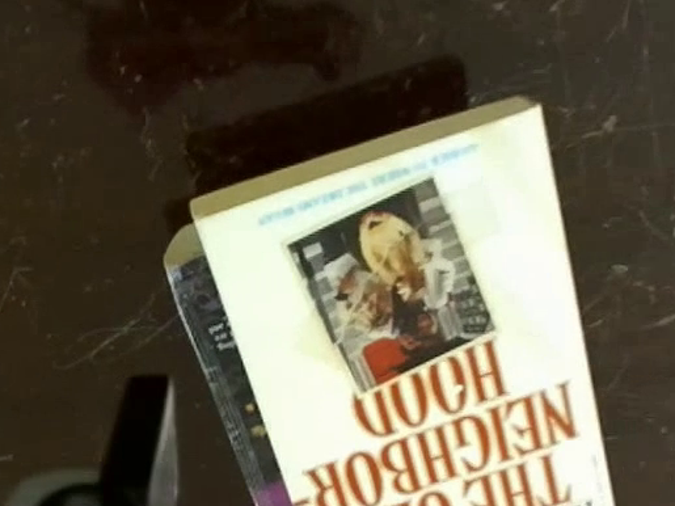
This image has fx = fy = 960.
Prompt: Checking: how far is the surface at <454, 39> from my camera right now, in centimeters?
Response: 31.7 cm.

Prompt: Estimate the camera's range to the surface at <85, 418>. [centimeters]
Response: 34.3 cm.

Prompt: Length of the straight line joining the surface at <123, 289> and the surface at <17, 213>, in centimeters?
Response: 4.4 cm.

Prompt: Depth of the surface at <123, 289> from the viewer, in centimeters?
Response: 32.8 cm.

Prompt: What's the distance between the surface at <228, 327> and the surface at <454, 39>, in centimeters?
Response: 11.8 cm.

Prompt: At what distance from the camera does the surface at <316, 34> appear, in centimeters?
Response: 30.9 cm.

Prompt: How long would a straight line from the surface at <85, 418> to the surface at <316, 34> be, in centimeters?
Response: 15.9 cm.

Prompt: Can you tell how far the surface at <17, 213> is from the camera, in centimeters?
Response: 31.2 cm.

